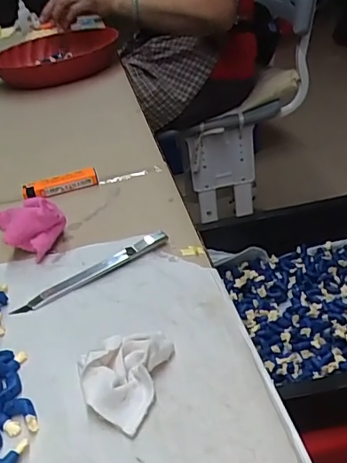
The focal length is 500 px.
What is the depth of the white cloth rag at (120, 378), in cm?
30.4
